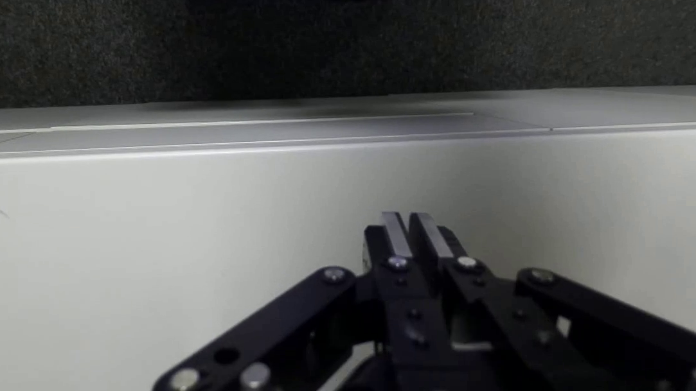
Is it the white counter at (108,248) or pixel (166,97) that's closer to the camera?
The white counter at (108,248)

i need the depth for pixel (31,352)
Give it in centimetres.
39.0 centimetres

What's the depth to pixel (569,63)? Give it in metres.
1.356 metres

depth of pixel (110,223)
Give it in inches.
14.6 inches

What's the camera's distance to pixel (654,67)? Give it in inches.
55.5 inches

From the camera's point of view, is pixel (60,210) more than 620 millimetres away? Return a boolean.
False

